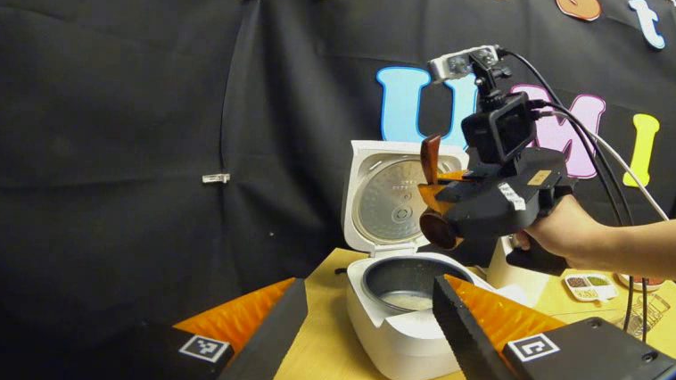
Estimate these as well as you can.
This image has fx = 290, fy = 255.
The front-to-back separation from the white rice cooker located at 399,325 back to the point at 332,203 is 579 millimeters.
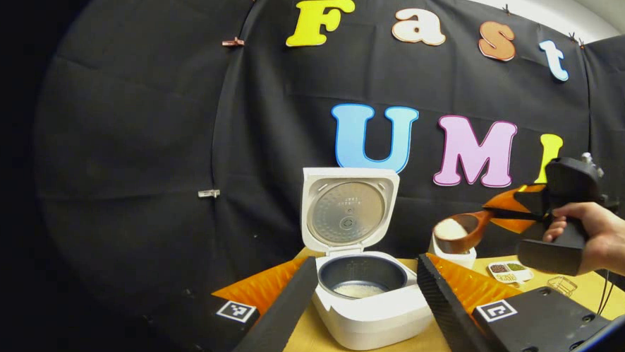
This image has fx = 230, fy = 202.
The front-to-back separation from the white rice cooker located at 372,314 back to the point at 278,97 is 554 millimeters.
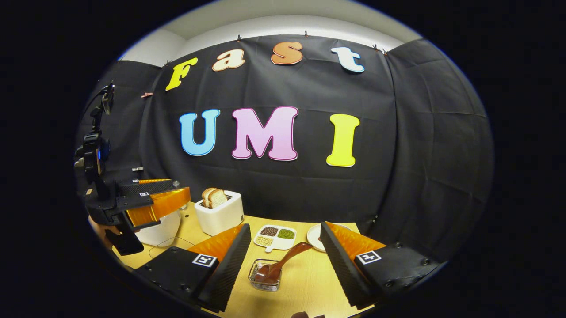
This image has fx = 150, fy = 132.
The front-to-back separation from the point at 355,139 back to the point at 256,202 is 123 millimeters.
